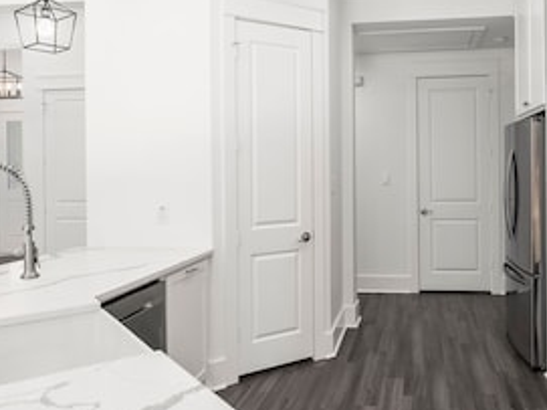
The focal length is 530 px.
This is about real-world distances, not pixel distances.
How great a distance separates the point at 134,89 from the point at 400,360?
2.54 m

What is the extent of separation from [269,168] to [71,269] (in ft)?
4.45

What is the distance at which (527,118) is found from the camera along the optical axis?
3.35 metres

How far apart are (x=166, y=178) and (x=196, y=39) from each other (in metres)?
0.88

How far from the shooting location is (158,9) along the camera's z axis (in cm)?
337

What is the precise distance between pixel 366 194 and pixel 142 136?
2.93m

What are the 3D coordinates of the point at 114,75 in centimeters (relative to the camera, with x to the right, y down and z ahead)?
(-97, -82, 347)

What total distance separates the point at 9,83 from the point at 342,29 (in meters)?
4.59

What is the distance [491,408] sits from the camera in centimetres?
291

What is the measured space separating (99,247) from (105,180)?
1.36ft

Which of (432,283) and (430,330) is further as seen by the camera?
(432,283)

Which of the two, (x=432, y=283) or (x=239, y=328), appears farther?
(x=432, y=283)

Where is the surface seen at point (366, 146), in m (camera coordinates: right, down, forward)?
(1.05, -0.65, 5.72)

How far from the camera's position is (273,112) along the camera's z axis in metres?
3.55

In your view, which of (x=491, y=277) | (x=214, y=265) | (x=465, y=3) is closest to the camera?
(x=214, y=265)

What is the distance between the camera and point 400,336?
4.29m

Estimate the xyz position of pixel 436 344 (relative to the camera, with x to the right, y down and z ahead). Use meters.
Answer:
(1.27, 1.05, 4.04)

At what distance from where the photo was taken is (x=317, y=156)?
3709 millimetres

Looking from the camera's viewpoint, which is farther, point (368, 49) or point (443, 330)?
point (368, 49)

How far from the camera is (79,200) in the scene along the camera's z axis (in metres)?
5.61

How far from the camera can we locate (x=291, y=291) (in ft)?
12.2

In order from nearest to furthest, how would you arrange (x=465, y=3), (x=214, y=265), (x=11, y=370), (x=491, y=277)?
1. (x=11, y=370)
2. (x=214, y=265)
3. (x=465, y=3)
4. (x=491, y=277)

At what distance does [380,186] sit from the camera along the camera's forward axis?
5688 mm
